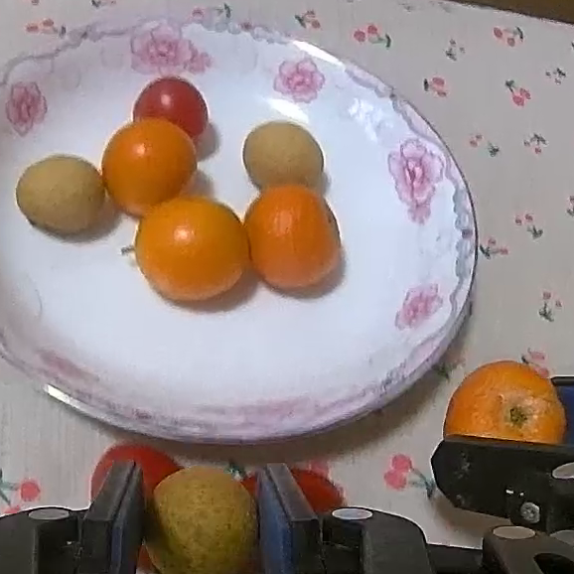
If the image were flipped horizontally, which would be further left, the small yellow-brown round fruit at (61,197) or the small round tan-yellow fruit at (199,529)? The small round tan-yellow fruit.
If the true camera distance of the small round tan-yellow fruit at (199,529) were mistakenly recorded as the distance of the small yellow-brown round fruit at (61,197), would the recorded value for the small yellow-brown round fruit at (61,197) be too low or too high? Too low.
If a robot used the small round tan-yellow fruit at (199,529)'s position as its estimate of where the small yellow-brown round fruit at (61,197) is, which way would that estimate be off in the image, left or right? Right.
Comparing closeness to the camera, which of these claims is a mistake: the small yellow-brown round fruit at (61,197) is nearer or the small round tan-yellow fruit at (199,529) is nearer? The small yellow-brown round fruit is nearer.
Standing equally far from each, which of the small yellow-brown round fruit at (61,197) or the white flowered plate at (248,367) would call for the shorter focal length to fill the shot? The white flowered plate.
